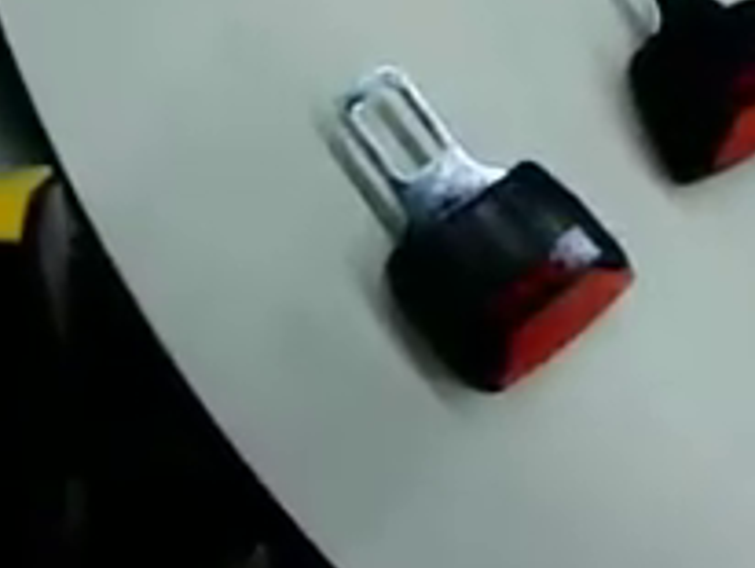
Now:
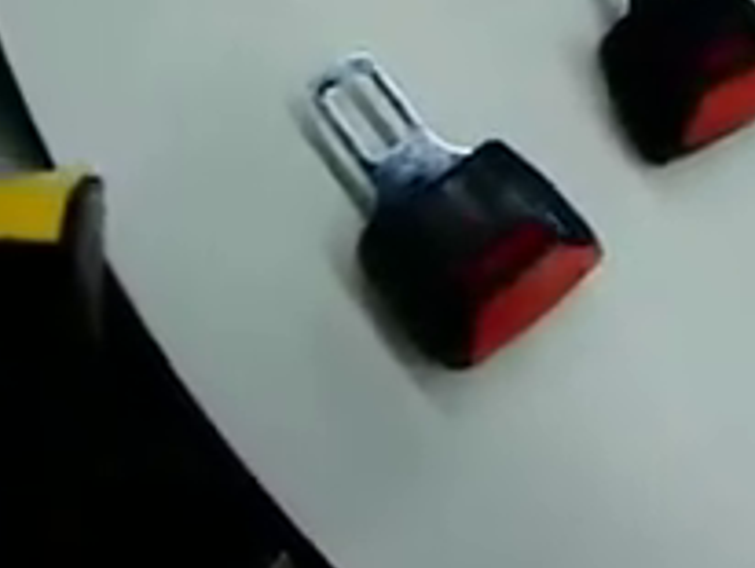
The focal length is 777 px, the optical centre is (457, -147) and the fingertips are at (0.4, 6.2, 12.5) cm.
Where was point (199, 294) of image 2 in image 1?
[220, 315]
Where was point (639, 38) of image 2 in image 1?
[670, 57]
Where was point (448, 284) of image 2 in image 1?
[479, 308]
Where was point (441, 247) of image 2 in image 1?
[472, 270]
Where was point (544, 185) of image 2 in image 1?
[577, 207]
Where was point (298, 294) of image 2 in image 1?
[324, 316]
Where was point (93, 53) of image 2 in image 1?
[108, 61]
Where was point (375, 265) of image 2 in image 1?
[404, 287]
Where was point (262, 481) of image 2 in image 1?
[284, 504]
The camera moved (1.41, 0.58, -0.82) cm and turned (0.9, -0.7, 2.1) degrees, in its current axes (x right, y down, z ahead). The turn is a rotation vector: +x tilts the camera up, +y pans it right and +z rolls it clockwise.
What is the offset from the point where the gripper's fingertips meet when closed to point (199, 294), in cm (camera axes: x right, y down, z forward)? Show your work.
In image 1: (220, 315)
Lens distortion: too large to triangulate
Estimated depth ≈ 17.2 cm
Right of the camera ≈ -6.8 cm
Down from the camera ≈ 11.6 cm
From the fingertips = (right, down, depth) - fingertips = (-6.8, 11.6, 17.2) - (0.4, 6.2, 12.5) = (-7.2, 5.4, 4.7) cm
Between the fingers? no
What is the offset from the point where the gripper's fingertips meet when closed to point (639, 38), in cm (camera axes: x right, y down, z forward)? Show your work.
In image 1: (670, 57)
Lens distortion: too large to triangulate
Estimated depth ≈ 22.4 cm
Right of the camera ≈ 5.4 cm
Down from the camera ≈ 5.6 cm
From the fingertips = (right, down, depth) - fingertips = (5.4, 5.6, 22.4) - (0.4, 6.2, 12.5) = (5.0, -0.6, 9.9) cm
Between the fingers? no
